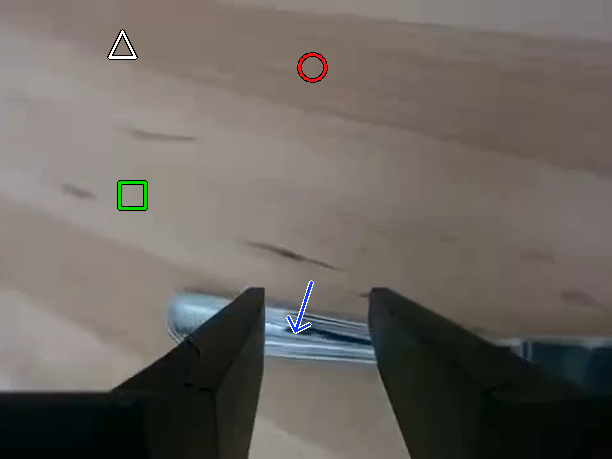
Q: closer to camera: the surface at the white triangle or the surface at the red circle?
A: surface at the red circle
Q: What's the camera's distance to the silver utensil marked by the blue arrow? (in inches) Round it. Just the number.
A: 5
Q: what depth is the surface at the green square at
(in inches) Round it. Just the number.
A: 6
